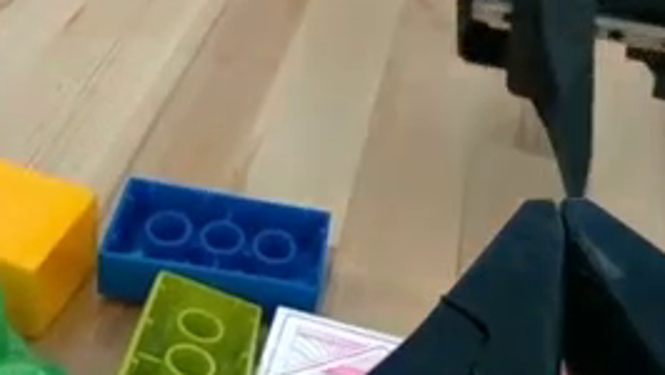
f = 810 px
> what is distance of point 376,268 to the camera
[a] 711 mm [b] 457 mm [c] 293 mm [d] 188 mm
c
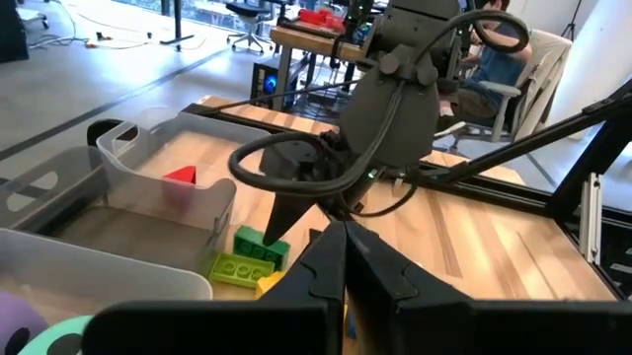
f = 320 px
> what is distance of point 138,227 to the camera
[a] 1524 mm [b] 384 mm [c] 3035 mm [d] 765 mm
b
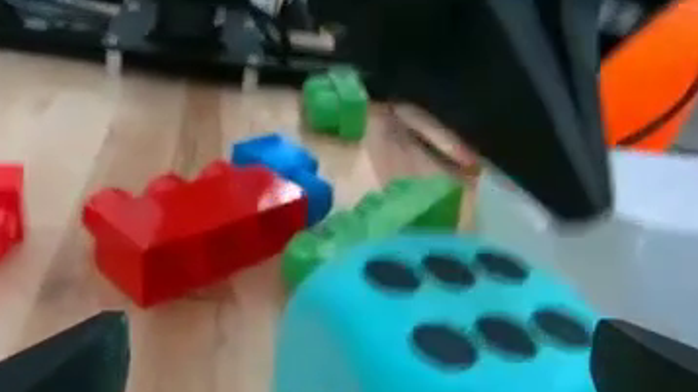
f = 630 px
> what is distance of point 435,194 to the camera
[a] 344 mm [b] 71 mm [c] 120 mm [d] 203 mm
a
